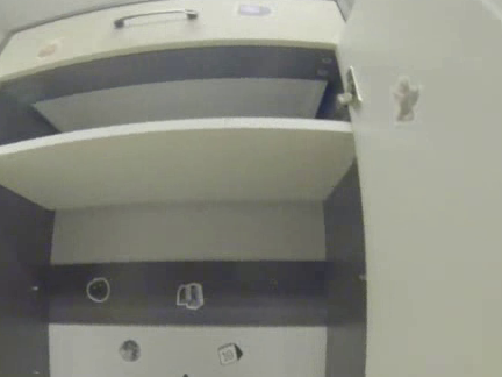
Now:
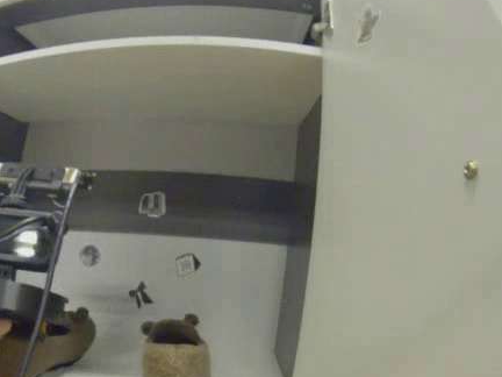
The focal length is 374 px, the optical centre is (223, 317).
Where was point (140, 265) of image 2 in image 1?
[181, 358]
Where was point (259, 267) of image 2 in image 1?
[301, 351]
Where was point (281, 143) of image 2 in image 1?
[311, 221]
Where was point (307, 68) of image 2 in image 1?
[337, 145]
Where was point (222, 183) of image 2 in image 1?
[257, 268]
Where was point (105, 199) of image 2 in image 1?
[141, 292]
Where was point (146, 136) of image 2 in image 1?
[176, 224]
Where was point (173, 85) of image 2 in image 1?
[202, 172]
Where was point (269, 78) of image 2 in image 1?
[296, 159]
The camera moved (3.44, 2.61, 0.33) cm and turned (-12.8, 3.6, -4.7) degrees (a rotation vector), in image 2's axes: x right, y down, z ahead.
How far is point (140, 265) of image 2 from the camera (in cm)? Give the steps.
Match in image 1: (181, 358)
Lens distortion: too large to triangulate
Estimated depth ≈ 62.1 cm
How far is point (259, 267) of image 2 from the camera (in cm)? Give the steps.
Match in image 1: (301, 351)
Lens distortion: too large to triangulate
Estimated depth ≈ 61.8 cm
